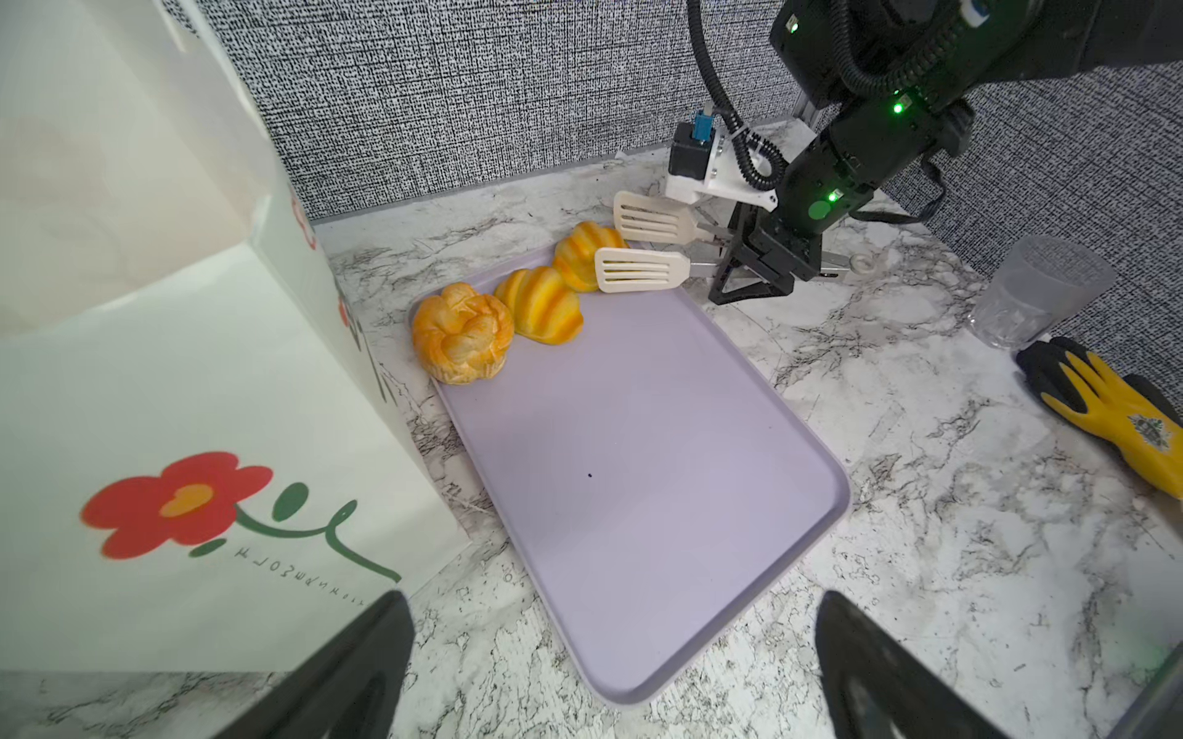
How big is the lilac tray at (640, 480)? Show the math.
True span ≈ 27.0 cm
Edge pixels: (517, 554), (783, 401)
Apparent span = sqrt((783 - 517)^2 + (554 - 401)^2) = 307 px
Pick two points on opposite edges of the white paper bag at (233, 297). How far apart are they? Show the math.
True span ≈ 22.2 cm
Edge pixels: (233, 70), (233, 670)
Apparent span = 670 - 70 = 600 px
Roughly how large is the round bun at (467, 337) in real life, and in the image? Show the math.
True span ≈ 8.4 cm
Edge pixels: (413, 319), (507, 351)
Apparent span = sqrt((507 - 413)^2 + (351 - 319)^2) = 99 px
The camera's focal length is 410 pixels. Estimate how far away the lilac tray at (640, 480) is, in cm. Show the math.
Distance = focal length * true span / apparent span = 410 * 27.0 / 307 = 36.1 cm
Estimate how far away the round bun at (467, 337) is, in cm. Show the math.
Distance = focal length * true span / apparent span = 410 * 8.4 / 99 = 34.8 cm
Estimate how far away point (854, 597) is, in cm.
32.0
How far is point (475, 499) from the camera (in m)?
0.32
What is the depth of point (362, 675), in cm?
8.0
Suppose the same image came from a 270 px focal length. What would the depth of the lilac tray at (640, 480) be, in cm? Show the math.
Distance = focal length * true span / apparent span = 270 * 27.0 / 307 = 23.7 cm
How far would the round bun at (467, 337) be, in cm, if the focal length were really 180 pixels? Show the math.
Distance = focal length * true span / apparent span = 180 * 8.4 / 99 = 15.3 cm
